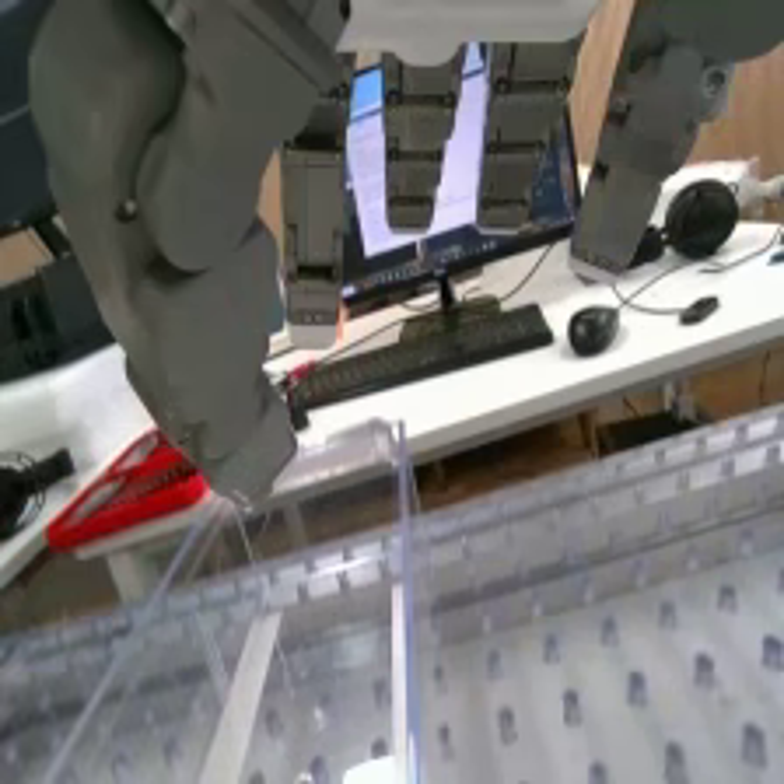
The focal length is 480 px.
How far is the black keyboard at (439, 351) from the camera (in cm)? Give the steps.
Actual size ~ 42.4 cm
Endpoints: (293, 391), (543, 323)
Size in the image = sqrt((543 - 293)**2 + (391 - 323)**2) = 259 px
Distance from the camera = focal length * actual size / size in the image = 480 * 42.4 / 259 = 78.6 cm
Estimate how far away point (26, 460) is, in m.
0.844
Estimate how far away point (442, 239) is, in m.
0.906
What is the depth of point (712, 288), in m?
0.709
